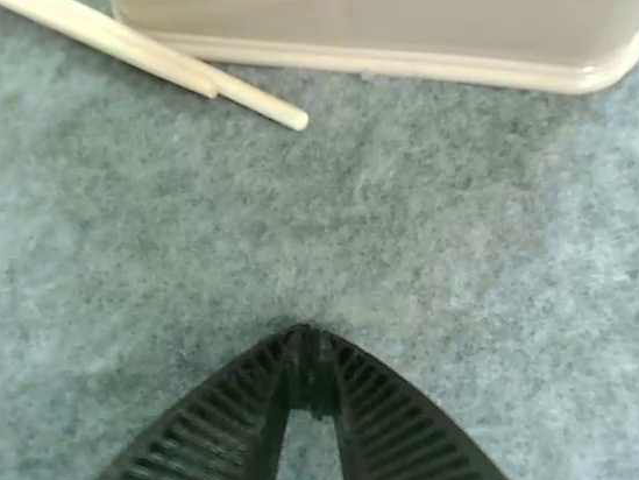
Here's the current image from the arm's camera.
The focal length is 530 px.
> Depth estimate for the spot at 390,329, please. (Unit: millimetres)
~147 mm.
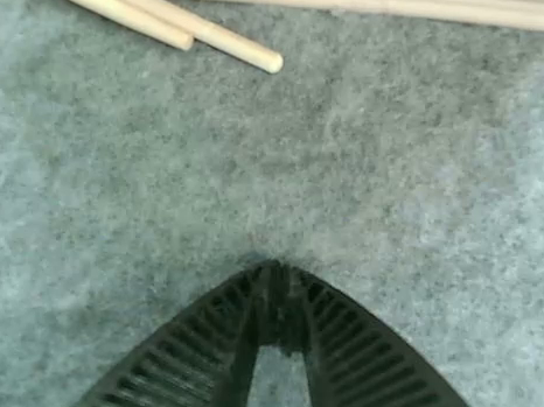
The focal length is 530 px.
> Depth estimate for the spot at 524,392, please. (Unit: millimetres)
~137 mm.
